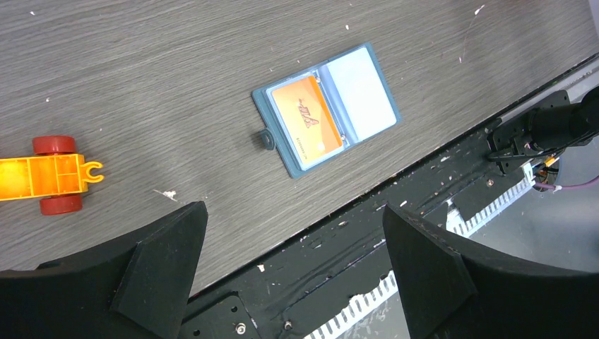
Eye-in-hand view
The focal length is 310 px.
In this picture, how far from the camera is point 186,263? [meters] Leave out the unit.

0.121

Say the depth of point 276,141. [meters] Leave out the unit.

0.325

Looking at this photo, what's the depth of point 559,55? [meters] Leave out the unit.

0.518

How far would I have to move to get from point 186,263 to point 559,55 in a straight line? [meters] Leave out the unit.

0.673

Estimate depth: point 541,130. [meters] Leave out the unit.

0.448

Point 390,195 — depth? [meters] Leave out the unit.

0.387

